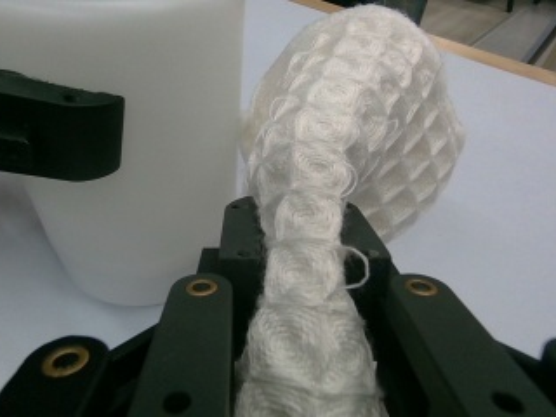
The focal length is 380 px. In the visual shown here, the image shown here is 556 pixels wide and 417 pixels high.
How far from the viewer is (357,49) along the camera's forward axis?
0.10m

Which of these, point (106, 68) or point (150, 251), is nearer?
point (106, 68)

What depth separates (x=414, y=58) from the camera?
4.29 inches

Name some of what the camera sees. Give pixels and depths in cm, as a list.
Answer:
- cloth (351, 148): 9.0 cm
- cylinder (152, 174): 12.8 cm

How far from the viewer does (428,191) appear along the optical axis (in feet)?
0.47

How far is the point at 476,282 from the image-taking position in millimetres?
187

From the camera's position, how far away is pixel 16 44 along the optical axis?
3.84 inches

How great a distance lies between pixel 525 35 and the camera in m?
2.43

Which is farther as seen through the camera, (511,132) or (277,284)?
(511,132)

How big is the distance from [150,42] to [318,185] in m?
0.06

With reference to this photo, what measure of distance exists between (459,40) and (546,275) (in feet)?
8.35

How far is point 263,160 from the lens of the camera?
0.09m

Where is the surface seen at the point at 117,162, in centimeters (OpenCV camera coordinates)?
(-5.1, -1.5, 11.6)

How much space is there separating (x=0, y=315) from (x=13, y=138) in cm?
9.8

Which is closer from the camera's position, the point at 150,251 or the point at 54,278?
the point at 150,251

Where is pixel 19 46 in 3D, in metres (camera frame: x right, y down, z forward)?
(-0.070, -0.044, 0.098)

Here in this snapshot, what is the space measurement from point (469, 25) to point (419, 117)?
2919mm

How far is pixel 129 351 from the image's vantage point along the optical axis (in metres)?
0.06
